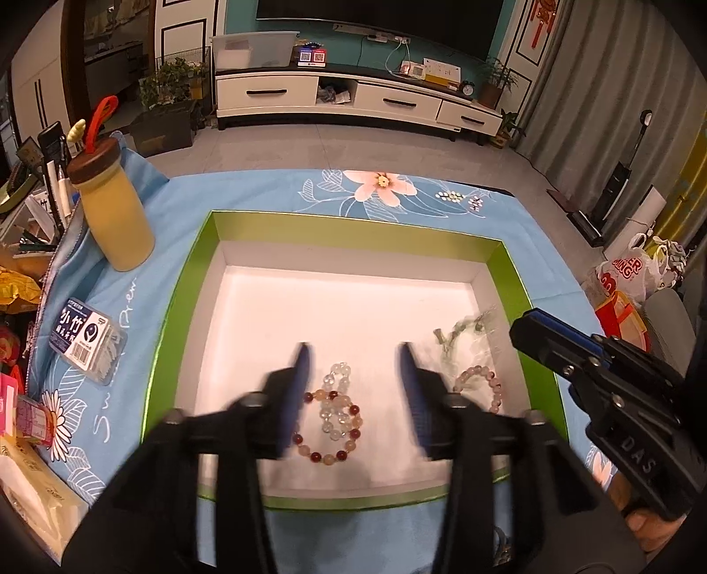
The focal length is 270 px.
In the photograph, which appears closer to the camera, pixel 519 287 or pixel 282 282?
pixel 519 287

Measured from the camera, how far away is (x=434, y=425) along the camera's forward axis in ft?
0.235

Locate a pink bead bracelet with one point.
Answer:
(480,382)

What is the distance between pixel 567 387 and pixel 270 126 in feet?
5.856

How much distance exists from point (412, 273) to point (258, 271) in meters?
0.153

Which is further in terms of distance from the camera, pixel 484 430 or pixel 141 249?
pixel 141 249

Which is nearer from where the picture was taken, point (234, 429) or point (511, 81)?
point (234, 429)

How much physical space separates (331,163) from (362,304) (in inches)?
46.50

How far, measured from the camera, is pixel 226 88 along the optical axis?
112.7 centimetres

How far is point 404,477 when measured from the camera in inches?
6.43

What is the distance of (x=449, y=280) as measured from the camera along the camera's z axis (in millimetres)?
285

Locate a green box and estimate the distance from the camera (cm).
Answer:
(188, 283), 16.8 cm

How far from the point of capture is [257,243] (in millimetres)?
230

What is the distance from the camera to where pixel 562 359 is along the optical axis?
0.093m

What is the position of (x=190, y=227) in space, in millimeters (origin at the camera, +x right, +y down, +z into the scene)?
(-193, -62, 275)

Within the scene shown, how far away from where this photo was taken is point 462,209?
15.48 inches

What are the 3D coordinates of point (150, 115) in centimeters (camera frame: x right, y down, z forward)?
(-116.2, -94.1, 100.9)

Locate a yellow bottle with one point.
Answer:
(115, 221)

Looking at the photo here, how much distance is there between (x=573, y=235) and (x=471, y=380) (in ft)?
6.020

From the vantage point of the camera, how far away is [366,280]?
10.64 inches
